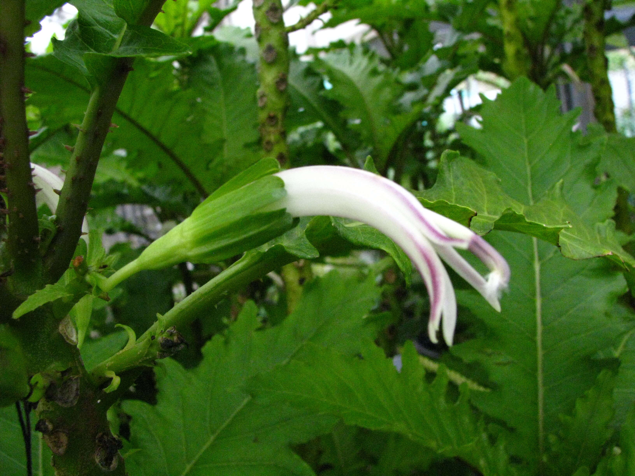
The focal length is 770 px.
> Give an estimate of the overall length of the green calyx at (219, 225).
1.6 inches
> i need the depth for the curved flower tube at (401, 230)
5.5 inches
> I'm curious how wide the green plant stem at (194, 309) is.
0.2 inches
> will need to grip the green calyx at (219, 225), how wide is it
0.5 inches
